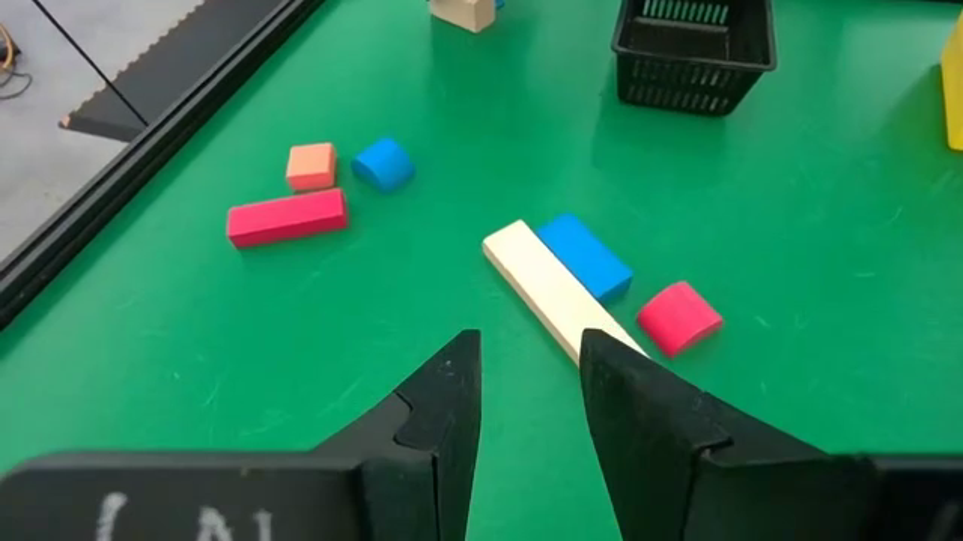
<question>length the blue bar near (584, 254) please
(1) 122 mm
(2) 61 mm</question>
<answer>2</answer>
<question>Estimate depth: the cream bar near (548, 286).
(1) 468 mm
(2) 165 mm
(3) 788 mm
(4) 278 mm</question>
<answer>4</answer>
